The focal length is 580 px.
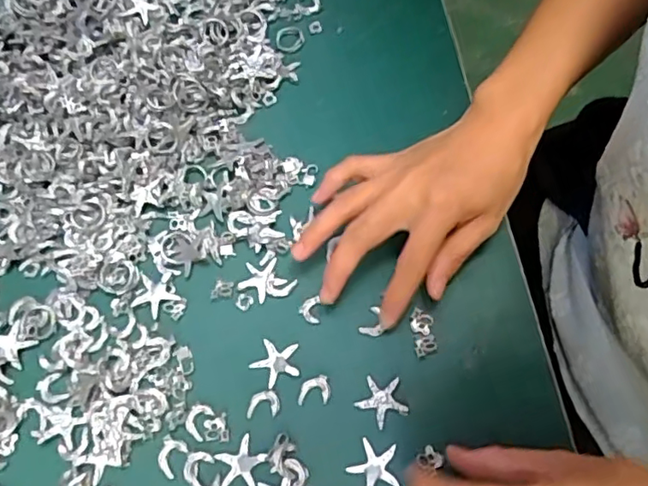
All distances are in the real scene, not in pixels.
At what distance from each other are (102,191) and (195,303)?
9.9 cm

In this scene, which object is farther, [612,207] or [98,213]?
[98,213]

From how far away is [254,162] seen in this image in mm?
396

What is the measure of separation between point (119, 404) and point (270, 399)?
0.277ft

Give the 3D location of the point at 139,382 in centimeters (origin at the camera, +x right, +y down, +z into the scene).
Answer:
(-10.6, 8.1, 35.2)

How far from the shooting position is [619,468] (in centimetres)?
26.6

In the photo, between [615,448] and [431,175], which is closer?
[431,175]

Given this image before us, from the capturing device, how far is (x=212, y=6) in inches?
17.99

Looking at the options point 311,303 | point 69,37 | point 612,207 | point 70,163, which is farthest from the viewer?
point 69,37

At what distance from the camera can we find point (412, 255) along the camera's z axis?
0.322 m

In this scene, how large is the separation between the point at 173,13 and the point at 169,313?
0.246 metres

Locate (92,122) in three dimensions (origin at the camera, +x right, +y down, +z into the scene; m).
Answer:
(-0.155, -0.082, 0.403)

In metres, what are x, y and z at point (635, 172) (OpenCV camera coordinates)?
(0.142, -0.032, 0.251)

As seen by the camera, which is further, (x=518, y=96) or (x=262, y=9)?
(x=262, y=9)

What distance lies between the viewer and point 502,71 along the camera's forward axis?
354 mm

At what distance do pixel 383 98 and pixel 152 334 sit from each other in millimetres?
225

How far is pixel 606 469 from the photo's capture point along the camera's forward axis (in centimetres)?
26.4

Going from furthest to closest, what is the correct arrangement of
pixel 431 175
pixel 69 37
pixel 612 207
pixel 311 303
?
pixel 69 37 → pixel 311 303 → pixel 431 175 → pixel 612 207

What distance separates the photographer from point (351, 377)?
339mm

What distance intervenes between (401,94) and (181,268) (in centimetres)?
19.7

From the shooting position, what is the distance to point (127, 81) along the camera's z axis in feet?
1.370

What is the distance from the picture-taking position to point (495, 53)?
1437 millimetres

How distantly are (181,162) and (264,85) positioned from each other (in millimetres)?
83
